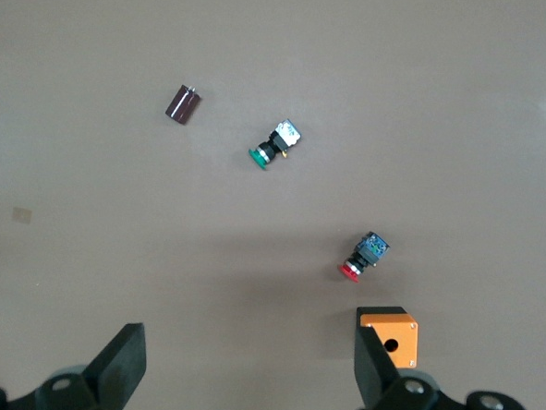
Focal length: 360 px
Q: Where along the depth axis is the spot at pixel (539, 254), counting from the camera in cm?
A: 56.8
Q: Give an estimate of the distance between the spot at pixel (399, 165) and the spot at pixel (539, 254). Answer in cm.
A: 27.3
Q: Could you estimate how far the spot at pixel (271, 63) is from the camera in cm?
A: 54.4
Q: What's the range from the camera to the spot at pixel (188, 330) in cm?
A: 59.1
